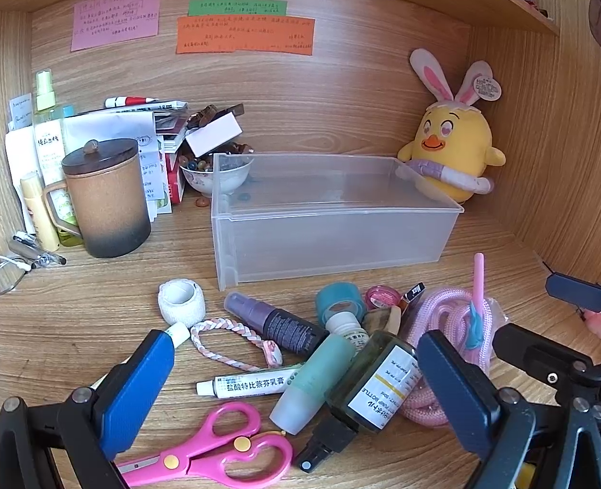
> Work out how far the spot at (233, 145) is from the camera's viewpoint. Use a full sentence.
Seen from the camera, the spot at (233, 145) lies at a depth of 0.400 m.
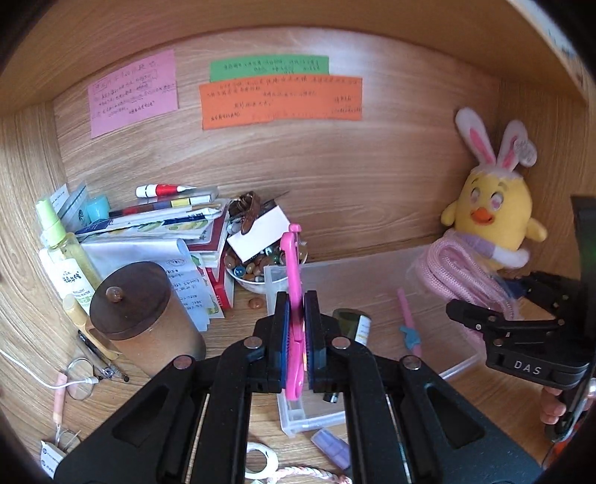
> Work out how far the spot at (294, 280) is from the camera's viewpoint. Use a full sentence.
Seen from the camera, the spot at (294, 280) lies at a depth of 0.113 m.
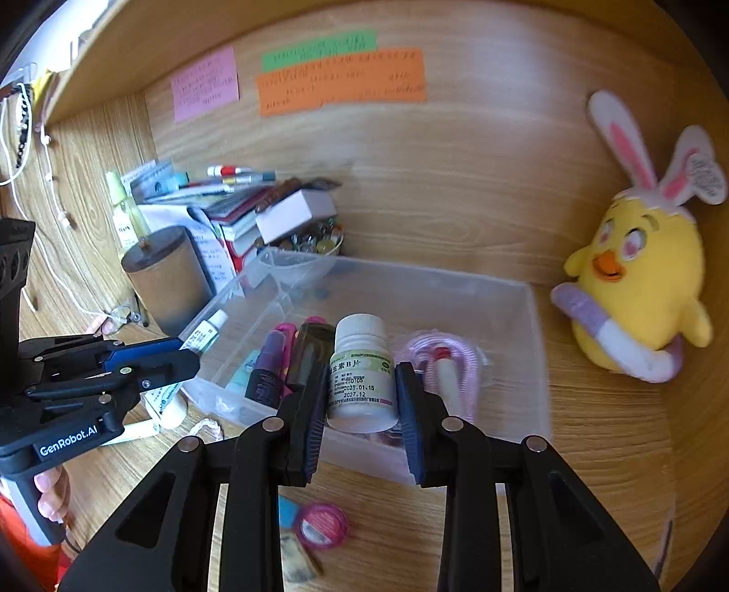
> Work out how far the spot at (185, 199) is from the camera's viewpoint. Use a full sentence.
Seen from the camera, the spot at (185, 199) lies at a depth of 0.263 m.
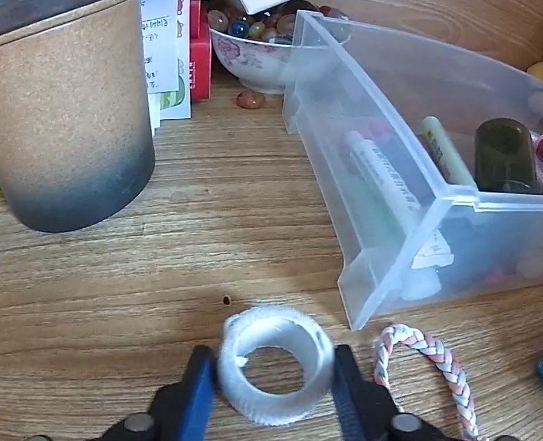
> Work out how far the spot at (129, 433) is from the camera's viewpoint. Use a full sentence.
Seen from the camera, the spot at (129, 433) lies at a depth of 0.066 m.
